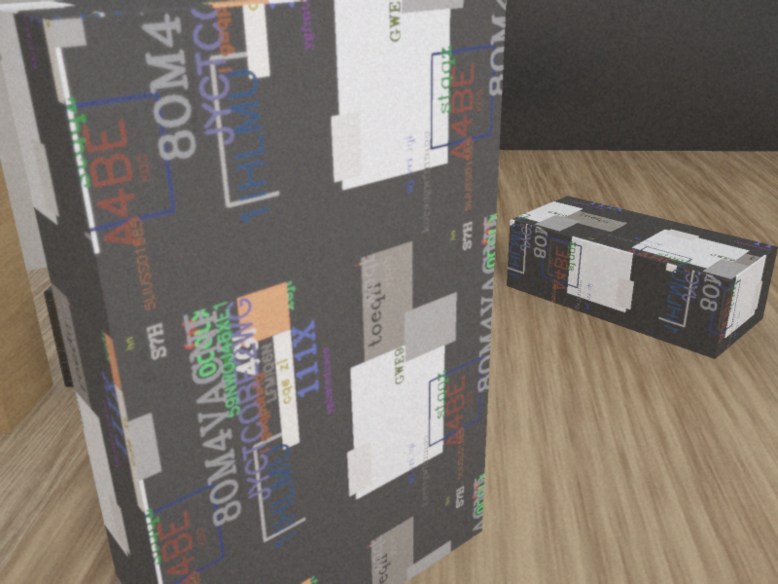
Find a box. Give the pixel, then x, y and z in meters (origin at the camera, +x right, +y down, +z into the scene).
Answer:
(642, 272), at (0.201, -0.016, 0.608)

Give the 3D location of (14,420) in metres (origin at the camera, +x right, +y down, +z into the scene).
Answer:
(-0.943, 0.324, 1.933)

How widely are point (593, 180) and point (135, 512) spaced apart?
842 millimetres

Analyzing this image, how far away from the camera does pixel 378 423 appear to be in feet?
1.112

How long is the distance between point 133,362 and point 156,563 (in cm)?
8.4

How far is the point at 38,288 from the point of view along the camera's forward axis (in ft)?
8.914

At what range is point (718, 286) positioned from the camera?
56.7 centimetres

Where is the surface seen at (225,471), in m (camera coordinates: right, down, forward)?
(-0.062, 0.068, 0.291)

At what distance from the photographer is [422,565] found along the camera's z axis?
1.301ft

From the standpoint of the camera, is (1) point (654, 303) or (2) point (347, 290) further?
(1) point (654, 303)

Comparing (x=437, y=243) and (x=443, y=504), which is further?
(x=443, y=504)

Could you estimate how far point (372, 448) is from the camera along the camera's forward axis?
0.342 m

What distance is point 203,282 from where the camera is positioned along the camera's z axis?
25.8 cm

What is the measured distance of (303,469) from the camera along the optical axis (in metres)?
0.318

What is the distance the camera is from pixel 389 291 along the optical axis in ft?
1.039

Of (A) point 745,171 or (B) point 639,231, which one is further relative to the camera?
(A) point 745,171

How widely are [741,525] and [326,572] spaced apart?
23.7cm

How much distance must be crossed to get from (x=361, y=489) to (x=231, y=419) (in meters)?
0.086
